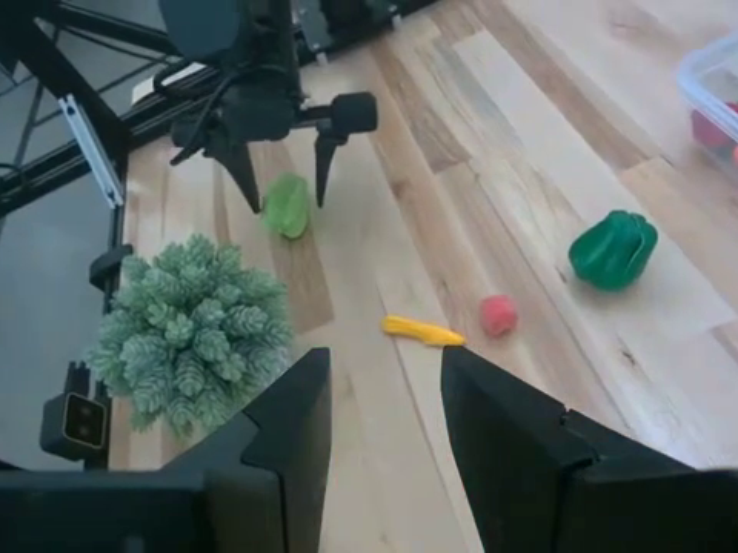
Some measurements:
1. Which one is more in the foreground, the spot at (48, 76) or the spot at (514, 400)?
the spot at (514, 400)
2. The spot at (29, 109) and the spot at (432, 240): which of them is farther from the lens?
the spot at (29, 109)
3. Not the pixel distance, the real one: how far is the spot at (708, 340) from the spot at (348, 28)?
541 millimetres
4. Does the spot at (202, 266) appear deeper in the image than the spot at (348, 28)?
no
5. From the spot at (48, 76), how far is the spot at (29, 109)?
3170 millimetres
